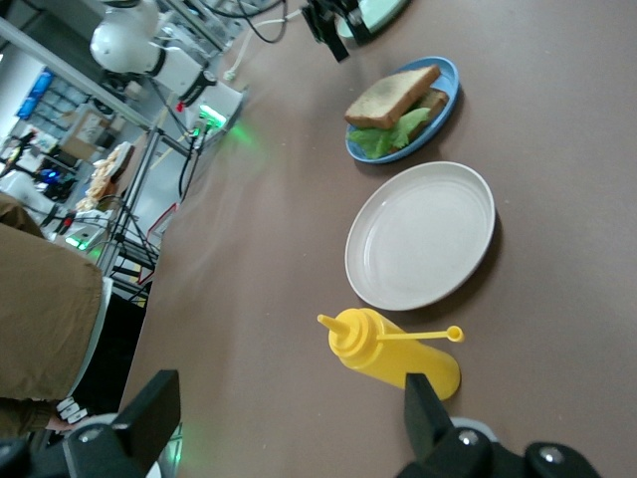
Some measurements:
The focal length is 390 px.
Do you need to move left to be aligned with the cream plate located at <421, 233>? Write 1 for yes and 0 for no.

0

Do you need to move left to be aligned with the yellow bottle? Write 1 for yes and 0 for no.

0

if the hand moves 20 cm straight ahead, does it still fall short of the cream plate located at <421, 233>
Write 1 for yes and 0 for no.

1

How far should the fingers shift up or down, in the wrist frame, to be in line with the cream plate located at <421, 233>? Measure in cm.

The up/down offset of the cream plate located at <421, 233> from the tool axis, in the end effector's frame, is 3.2 cm up.

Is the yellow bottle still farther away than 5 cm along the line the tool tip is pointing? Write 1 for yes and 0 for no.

1

